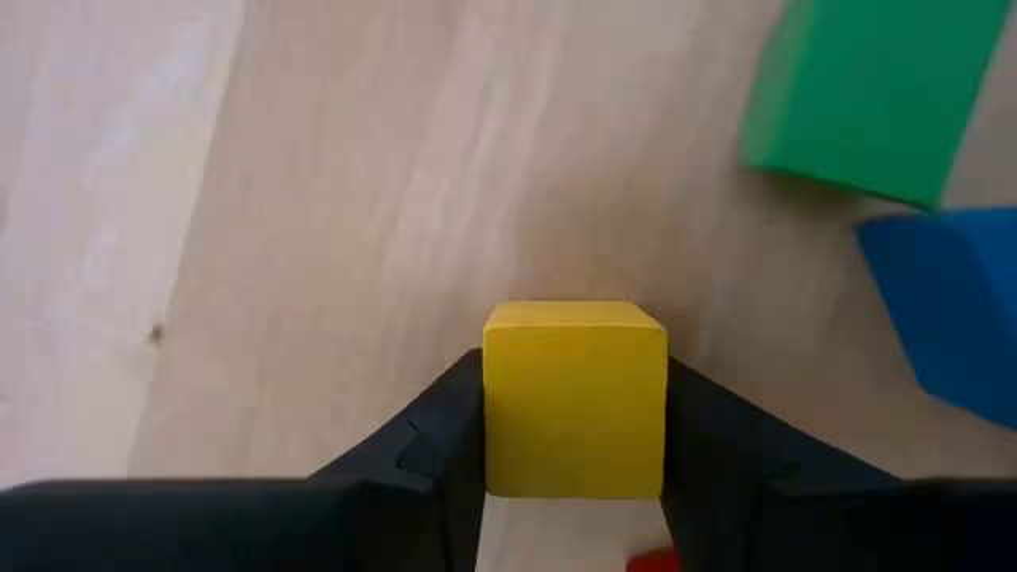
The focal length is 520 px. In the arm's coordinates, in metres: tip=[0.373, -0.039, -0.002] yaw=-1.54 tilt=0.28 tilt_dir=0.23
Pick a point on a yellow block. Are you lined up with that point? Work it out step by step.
Yellow block: pixel (574, 396)
Spot straight below the gripper: (560, 380)
Offset right in the image ≈ 0.002 m
Offset up in the image ≈ 0.005 m (measured parallel to the ground, though from here the point appears below the landing spot)
Image right, in the arm's axes = (cos(yaw), sin(yaw)) = (cos(-1.54), sin(-1.54)) = (0.031, -1.000)
Image up, in the arm's axes = (-sin(yaw), cos(yaw)) = (1.000, 0.031)
Move = offset right × image right + offset up × image up = 0.002 × (0.031, -1.000) + 0.005 × (1.000, 0.031) = (0.005, -0.002) m
New position = tip + move = (0.373, -0.039) + (0.005, -0.002) = (0.378, -0.041) m
Length of the move = √(0.005² + (-0.002)²) = 0.005 m
Lined up (within 0.02 m)? 0.005 < 0.02, so yes
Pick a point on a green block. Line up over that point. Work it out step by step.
Green block: pixel (866, 96)
Spot straight below the gripper: (560, 380)
Offset right in the image ≈ 0.048 m
Offset up in the image ≈ 0.052 m
Image right, in the arm's axes = (cos(yaw), sin(yaw)) = (cos(-1.54), sin(-1.54)) = (0.031, -1.000)
Image up, in the arm's axes = (-sin(yaw), cos(yaw)) = (1.000, 0.031)
Move = offset right × image right + offset up × image up = 0.048 × (0.031, -1.000) + 0.052 × (1.000, 0.031) = (0.053, -0.046) m
New position = tip + move = (0.373, -0.039) + (0.053, -0.046) = (0.426, -0.085) m
Length of the move = √(0.053² + (-0.046)²) = 0.070 m
Lined up to begin with (within 0.02 m)? 0.070 ≥ 0.02, so no
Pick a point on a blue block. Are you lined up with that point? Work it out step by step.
Blue block: pixel (954, 310)
Spot straight below the gripper: (560, 380)
Offset right in the image ≈ 0.065 m
Offset up in the image ≈ 0.018 m
Image right, in the arm's axes = (cos(yaw), sin(yaw)) = (cos(-1.54), sin(-1.54)) = (0.031, -1.000)
Image up, in the arm's axes = (-sin(yaw), cos(yaw)) = (1.000, 0.031)
Move = offset right × image right + offset up × image up = 0.065 × (0.031, -1.000) + 0.018 × (1.000, 0.031) = (0.020, -0.064) m
New position = tip + move = (0.373, -0.039) + (0.020, -0.064) = (0.393, -0.103) m
Length of the move = √(0.020² + (-0.064)²) = 0.067 m
Lined up (within 0.02 m)? 0.067 ≥ 0.02, so no
